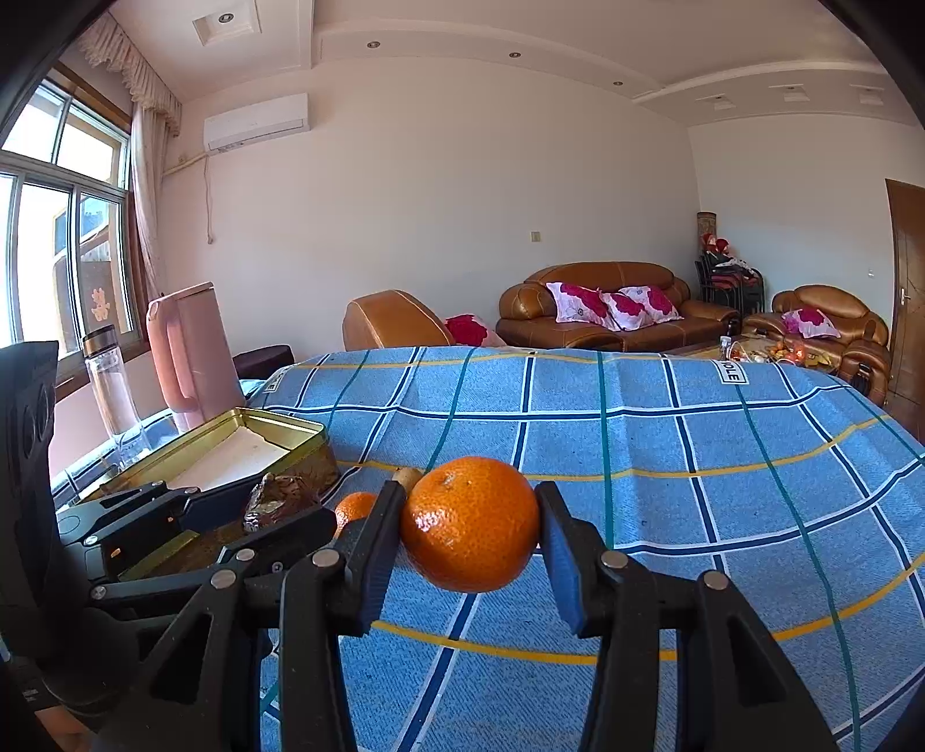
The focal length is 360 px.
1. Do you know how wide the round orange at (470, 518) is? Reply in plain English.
Measured across, the round orange at (470, 518) comes to 41 millimetres.
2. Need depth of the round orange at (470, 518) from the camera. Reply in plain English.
Judging by eye, the round orange at (470, 518) is 94 millimetres from the camera.
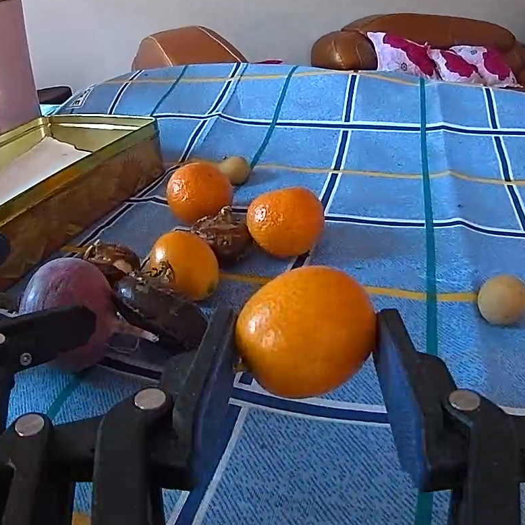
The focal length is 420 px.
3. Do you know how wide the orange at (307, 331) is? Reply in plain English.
Measured across, the orange at (307, 331) comes to 37 millimetres.
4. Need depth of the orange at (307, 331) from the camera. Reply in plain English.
Judging by eye, the orange at (307, 331) is 100 millimetres from the camera.
